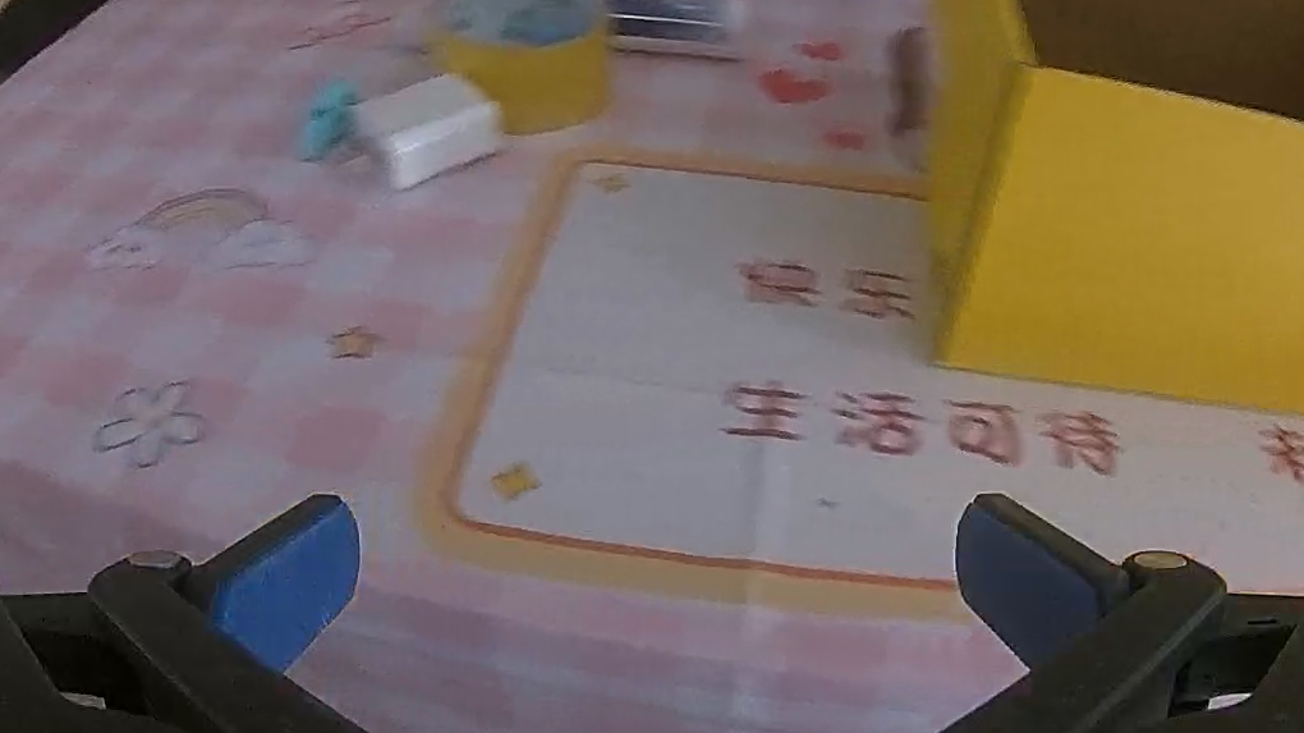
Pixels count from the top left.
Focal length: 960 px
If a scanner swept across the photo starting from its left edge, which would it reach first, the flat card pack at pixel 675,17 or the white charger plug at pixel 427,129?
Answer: The white charger plug
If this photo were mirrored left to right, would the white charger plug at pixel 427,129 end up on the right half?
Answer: Yes
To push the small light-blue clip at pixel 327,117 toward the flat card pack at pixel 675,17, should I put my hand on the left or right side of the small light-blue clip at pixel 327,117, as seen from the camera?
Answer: Left
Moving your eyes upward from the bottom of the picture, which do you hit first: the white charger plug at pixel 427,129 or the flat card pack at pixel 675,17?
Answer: The white charger plug
